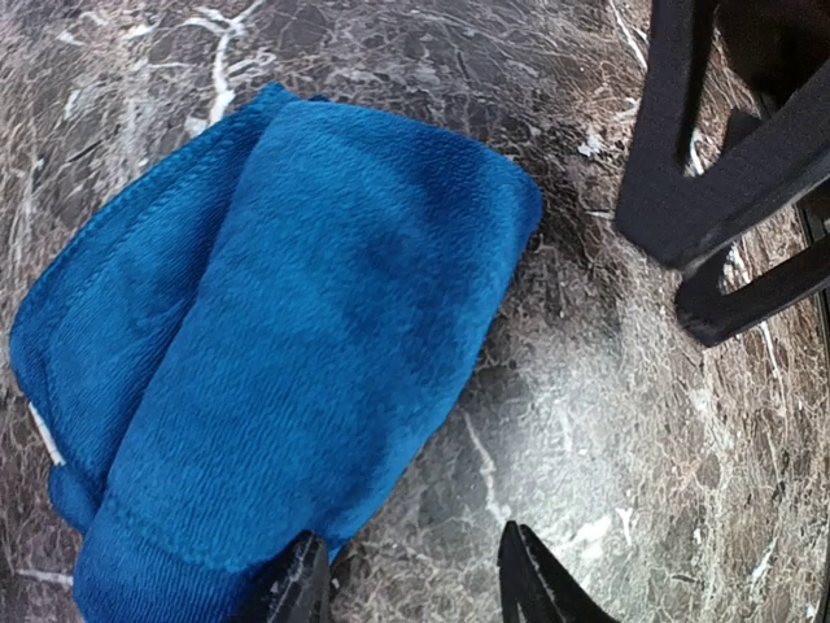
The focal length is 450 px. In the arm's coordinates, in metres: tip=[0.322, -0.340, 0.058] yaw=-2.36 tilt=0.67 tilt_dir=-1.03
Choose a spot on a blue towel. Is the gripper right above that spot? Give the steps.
Blue towel: pixel (261, 330)
Spot straight below the gripper: (390, 512)
Error right in the image ~ -0.033 m
Error up in the image ~ 0.049 m
Image right, in the arm's axes = (cos(yaw), sin(yaw)) = (cos(-2.36), sin(-2.36)) = (-0.710, -0.704)
Image up, in the arm's axes = (-sin(yaw), cos(yaw)) = (0.704, -0.710)
Move = error right * image right + error up * image up = -0.033 * (-0.710, -0.704) + 0.049 * (0.704, -0.710) = (0.058, -0.012) m
Target = tip + move = (0.322, -0.340) + (0.058, -0.012) = (0.380, -0.352) m
Distance to move = sqrt(0.058**2 + (-0.012)**2) = 0.059 m
Lined up (within 0.02 m)? 0.059 >= 0.02, so no
